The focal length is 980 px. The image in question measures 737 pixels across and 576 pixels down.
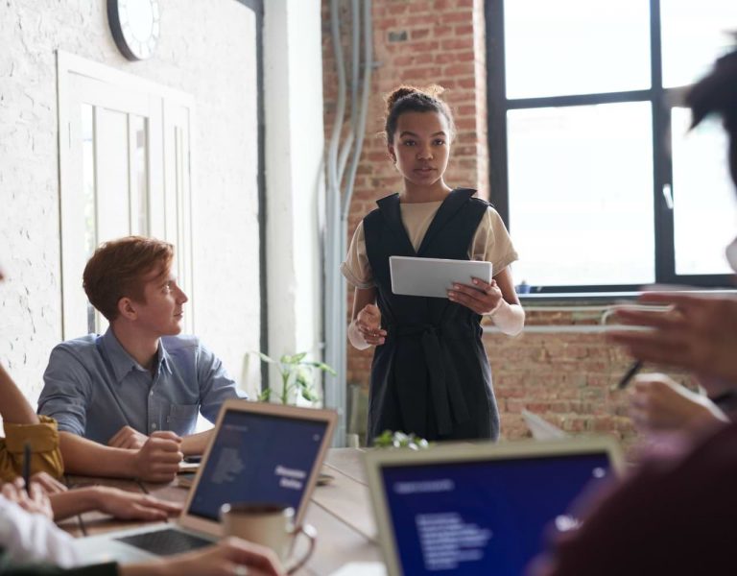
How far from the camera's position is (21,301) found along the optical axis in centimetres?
328

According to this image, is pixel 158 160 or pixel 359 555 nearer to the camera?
pixel 359 555

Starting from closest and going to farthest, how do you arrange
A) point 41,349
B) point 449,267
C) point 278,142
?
1. point 449,267
2. point 41,349
3. point 278,142

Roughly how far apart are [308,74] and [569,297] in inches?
74.7

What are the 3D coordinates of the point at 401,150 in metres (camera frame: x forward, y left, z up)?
(3.02, -0.10, 0.42)

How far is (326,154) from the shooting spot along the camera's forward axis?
18.6ft

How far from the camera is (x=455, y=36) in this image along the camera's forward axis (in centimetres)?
544

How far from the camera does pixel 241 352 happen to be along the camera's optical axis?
4980mm

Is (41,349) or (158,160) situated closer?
(41,349)

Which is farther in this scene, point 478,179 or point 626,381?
point 478,179

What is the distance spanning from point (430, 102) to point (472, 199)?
34cm

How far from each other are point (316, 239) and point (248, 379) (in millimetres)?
956

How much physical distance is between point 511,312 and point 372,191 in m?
2.81

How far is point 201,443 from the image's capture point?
7.52 feet

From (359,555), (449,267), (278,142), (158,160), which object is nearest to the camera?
(359,555)

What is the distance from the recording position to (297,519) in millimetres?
1391

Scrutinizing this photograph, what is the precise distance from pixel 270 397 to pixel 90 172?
1.85 meters

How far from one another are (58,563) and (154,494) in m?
0.69

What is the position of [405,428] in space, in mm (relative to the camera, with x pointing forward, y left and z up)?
(2900, -110, -417)

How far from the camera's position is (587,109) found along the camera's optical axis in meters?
5.54

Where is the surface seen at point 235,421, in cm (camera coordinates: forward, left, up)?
(154, 21, -21)

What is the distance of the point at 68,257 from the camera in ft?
11.5

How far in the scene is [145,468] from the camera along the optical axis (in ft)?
6.72
